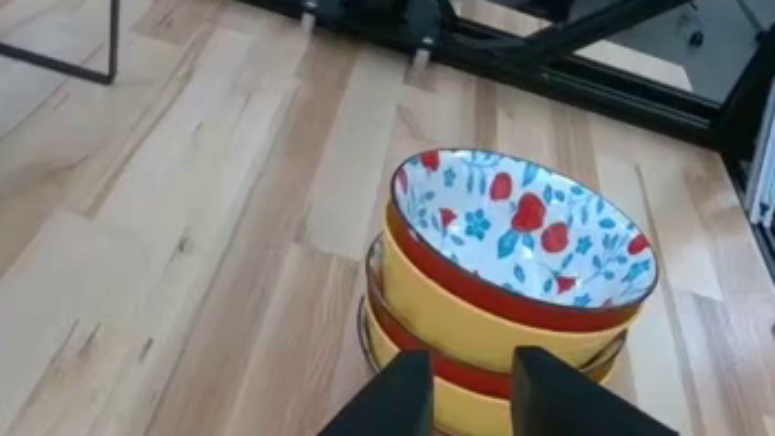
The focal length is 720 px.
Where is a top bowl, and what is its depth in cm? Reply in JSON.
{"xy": [523, 242], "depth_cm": 36.1}
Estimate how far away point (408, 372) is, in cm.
9.5
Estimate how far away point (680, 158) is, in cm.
67.2
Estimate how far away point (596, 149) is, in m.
0.636
